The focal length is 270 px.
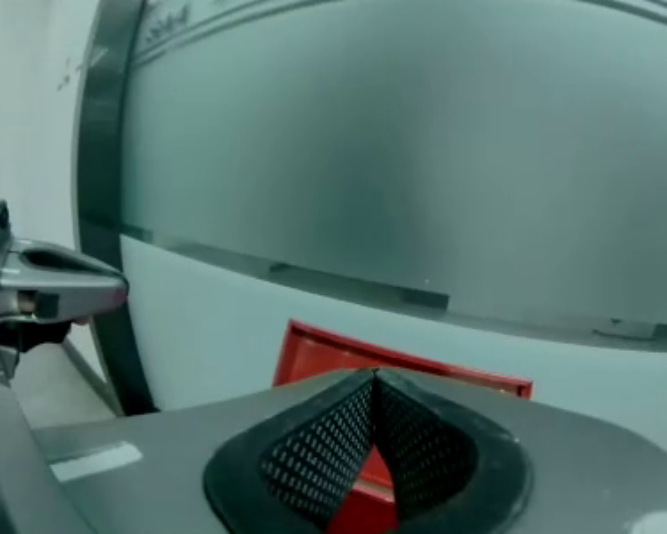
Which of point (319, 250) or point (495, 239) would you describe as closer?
point (495, 239)

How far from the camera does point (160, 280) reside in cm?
59.2

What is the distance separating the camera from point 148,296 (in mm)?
640

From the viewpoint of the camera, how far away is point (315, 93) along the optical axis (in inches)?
12.86

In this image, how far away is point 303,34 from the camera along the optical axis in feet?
1.026

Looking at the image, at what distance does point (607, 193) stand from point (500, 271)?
0.522 feet

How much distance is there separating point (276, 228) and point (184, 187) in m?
0.242

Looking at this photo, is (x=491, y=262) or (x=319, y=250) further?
(x=319, y=250)

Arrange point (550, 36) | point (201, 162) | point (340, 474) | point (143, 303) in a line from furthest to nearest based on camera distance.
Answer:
point (143, 303), point (201, 162), point (550, 36), point (340, 474)

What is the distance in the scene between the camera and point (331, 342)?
15.75 inches

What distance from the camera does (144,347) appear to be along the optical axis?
72.8 centimetres

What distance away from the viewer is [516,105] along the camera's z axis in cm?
22.5

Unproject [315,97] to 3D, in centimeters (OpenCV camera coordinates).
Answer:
(-3.0, -23.1, 32.8)

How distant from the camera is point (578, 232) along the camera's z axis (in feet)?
0.745

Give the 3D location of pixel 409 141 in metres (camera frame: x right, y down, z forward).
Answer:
(0.089, -0.150, 0.289)

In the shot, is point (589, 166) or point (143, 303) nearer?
point (589, 166)

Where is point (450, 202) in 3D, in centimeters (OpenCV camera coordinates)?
(13.6, -7.5, 28.6)

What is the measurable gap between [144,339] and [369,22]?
2.971ft

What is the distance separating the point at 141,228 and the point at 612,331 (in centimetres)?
90.7

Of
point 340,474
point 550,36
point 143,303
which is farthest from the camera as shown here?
point 143,303

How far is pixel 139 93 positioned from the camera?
519 mm

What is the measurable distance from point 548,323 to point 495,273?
96mm

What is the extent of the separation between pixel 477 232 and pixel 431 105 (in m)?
0.161
